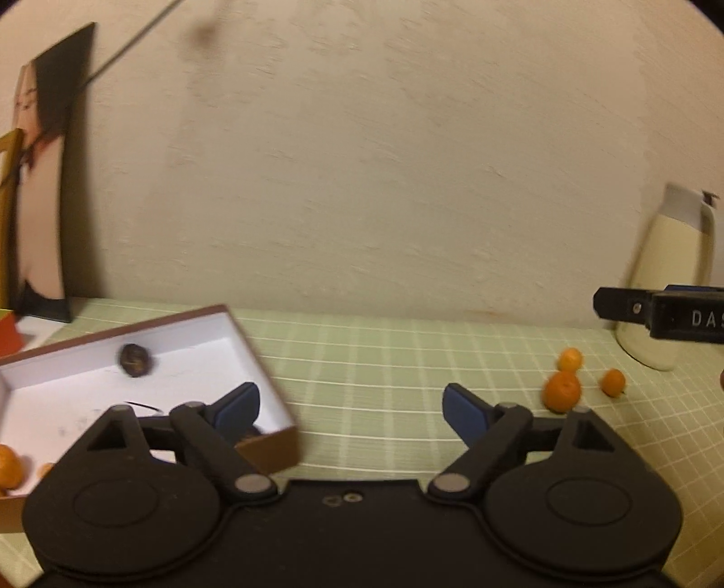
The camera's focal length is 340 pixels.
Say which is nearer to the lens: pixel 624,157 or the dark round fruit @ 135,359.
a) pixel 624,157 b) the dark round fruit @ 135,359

b) the dark round fruit @ 135,359

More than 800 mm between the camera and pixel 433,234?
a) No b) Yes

a) No

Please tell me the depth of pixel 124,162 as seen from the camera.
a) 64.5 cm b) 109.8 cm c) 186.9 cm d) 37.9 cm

d) 37.9 cm

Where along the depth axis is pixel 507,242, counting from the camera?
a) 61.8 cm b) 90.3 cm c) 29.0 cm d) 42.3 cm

d) 42.3 cm

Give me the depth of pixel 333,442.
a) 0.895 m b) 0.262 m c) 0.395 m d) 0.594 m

b) 0.262 m

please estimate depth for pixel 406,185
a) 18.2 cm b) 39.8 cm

b) 39.8 cm

